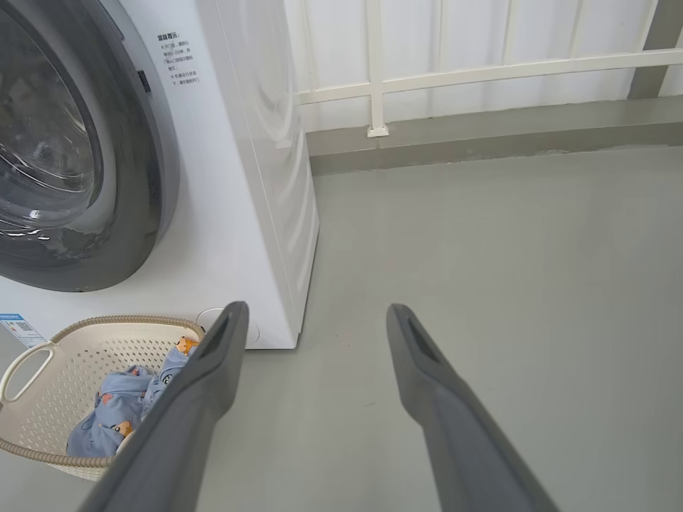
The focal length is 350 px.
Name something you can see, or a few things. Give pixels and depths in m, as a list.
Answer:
- machine [236,214]: 0.441 m

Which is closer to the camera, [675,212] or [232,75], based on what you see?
[232,75]

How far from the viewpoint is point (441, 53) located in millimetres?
1082

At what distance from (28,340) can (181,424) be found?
2.737 ft

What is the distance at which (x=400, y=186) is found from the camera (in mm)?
1068

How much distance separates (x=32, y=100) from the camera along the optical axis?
0.406 meters

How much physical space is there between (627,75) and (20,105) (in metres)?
1.592

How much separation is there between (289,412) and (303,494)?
11.7 centimetres

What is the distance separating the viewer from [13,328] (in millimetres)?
619

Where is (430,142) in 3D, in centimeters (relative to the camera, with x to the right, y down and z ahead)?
(27.7, -35.4, 113.4)

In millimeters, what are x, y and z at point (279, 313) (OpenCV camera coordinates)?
(-96, 91, 551)

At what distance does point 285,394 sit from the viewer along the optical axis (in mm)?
562

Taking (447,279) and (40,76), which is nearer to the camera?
(40,76)

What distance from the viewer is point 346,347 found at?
2.044 ft

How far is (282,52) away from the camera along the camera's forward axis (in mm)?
598

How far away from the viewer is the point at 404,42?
108.9cm

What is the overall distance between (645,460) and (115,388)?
0.705m

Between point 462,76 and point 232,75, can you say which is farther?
point 462,76
